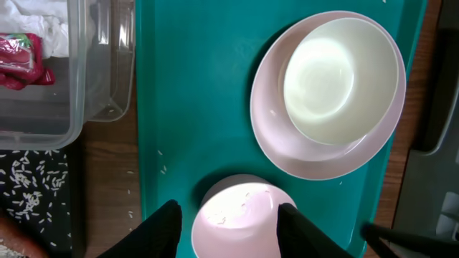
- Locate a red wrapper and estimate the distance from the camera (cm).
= 20,61, 19 centimeters
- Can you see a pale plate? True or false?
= True.
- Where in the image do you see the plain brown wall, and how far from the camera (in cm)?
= Plain brown wall not found.
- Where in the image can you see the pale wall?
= No pale wall visible.
